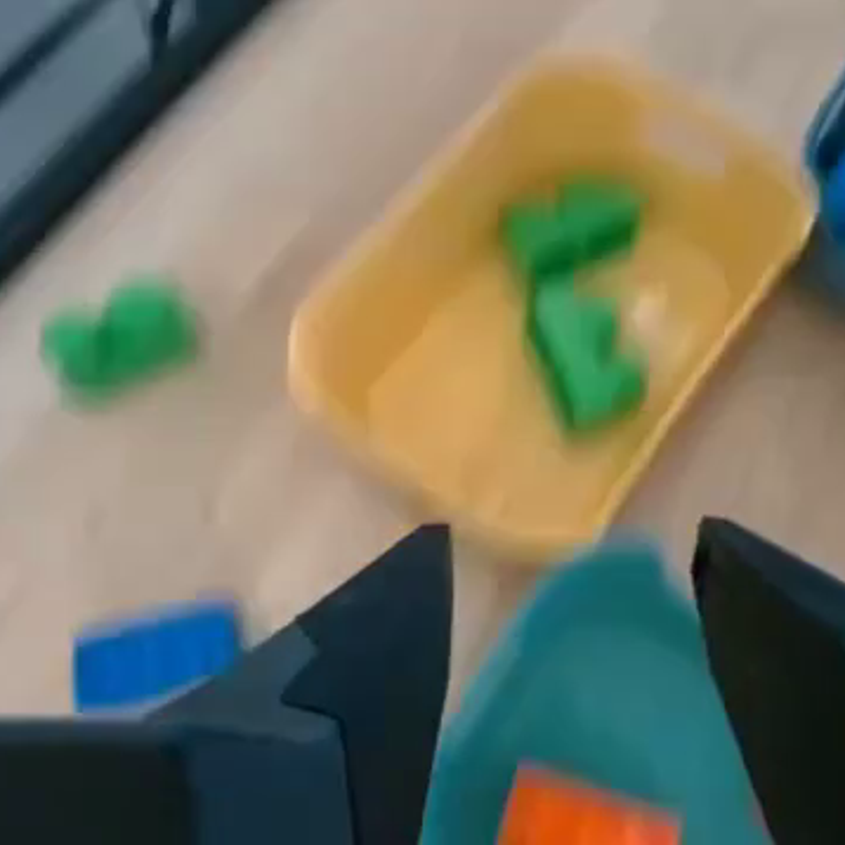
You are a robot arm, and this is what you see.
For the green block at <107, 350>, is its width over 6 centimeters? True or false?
False
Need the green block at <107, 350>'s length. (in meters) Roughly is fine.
0.07
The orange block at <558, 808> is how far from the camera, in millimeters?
290
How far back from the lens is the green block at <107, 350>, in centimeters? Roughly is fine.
36
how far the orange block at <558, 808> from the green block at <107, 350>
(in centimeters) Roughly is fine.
28
